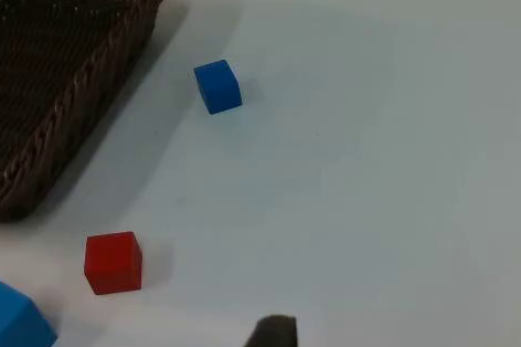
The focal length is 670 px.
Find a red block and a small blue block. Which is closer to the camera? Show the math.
Red block: pixel (115, 262), depth ≈ 42.5 cm
Small blue block: pixel (218, 86), depth ≈ 53.2 cm
Compare the depths: 42.5 < 53.2
Answer: red block
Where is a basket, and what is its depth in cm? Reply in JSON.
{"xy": [75, 83], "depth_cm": 48.9}
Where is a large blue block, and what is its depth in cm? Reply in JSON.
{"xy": [7, 335], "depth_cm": 37.8}
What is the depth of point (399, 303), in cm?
43.3
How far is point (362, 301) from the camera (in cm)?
43.4
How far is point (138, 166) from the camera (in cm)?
51.5
